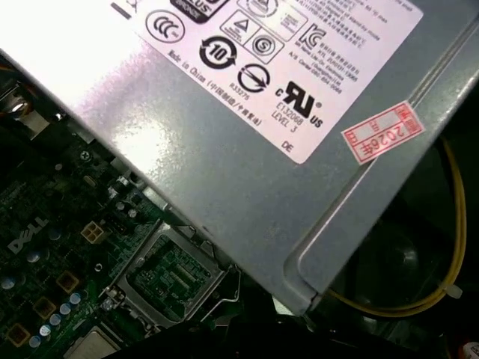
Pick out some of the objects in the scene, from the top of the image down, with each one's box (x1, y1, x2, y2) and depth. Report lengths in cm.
1. green computer motherboard: [0, 120, 226, 359]; 17.8 cm
2. yellow cable: [328, 139, 467, 318]; 12.2 cm

